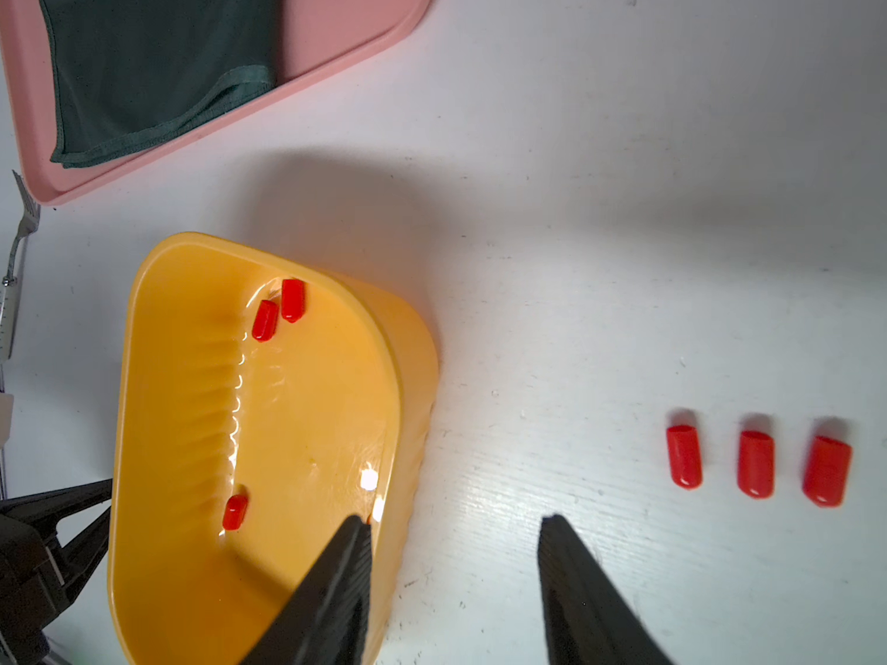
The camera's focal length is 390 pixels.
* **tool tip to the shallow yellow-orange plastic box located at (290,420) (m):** 0.183
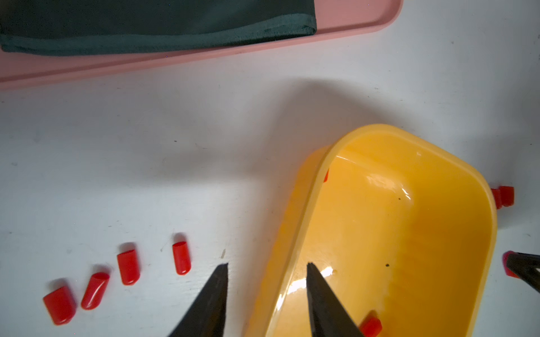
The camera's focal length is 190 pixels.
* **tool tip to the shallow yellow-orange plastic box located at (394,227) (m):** 0.172
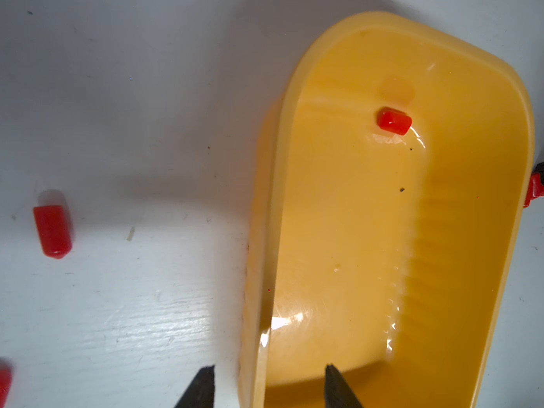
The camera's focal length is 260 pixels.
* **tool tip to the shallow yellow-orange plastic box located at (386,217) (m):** 0.150
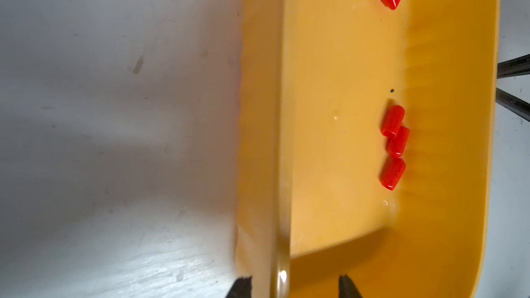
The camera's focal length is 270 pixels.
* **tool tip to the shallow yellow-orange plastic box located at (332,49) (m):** 0.132
